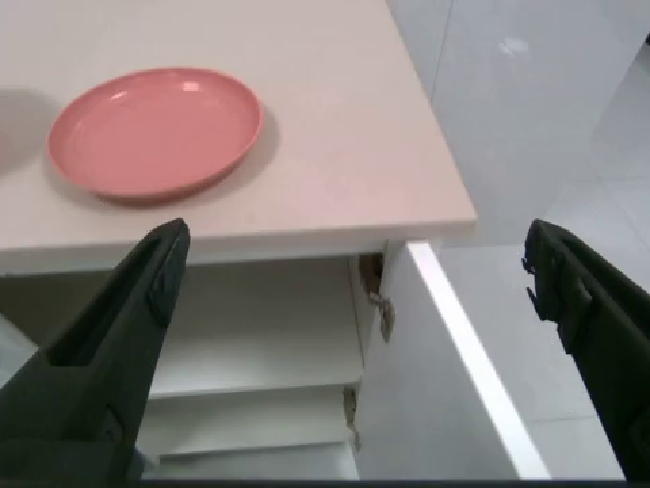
the cupboard seen at x=252, y=339 distance to camera: 63.5 cm
farther of the spot at x=466, y=258 and the spot at x=352, y=168: the spot at x=466, y=258
distance from the cupboard seen at x=252, y=339 to the spot at x=466, y=258: 78.1 cm
the spot at x=584, y=128 vs the spot at x=522, y=466 closest: the spot at x=522, y=466
farther one between the spot at x=562, y=461 and the spot at x=20, y=99: the spot at x=562, y=461
the spot at x=161, y=141 distance from lens: 35.9 cm
the spot at x=522, y=466 / the spot at x=352, y=168 distance: 22.0 cm
the spot at x=161, y=141 to the spot at x=562, y=461 straight line: 93.8 cm
